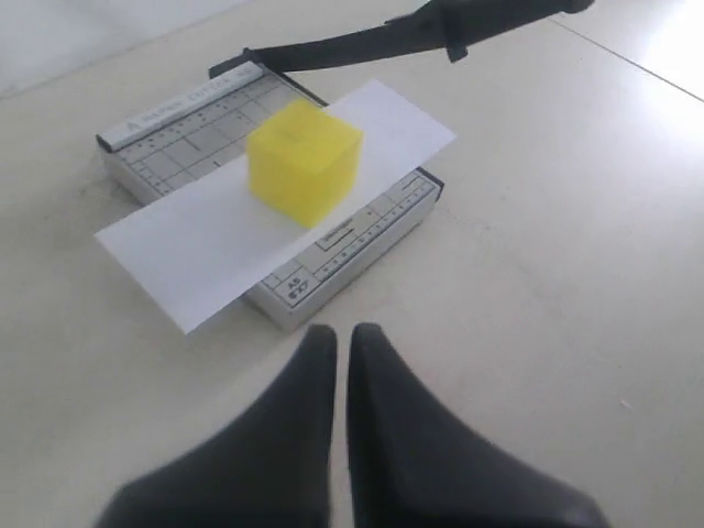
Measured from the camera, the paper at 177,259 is 38.6 cm away.
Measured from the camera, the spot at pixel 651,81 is 66.3 cm away.
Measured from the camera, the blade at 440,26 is 38.7 cm away.
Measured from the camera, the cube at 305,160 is 37.6 cm away.
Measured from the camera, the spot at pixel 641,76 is 66.8 cm away.
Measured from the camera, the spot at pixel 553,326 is 43.0 cm away.
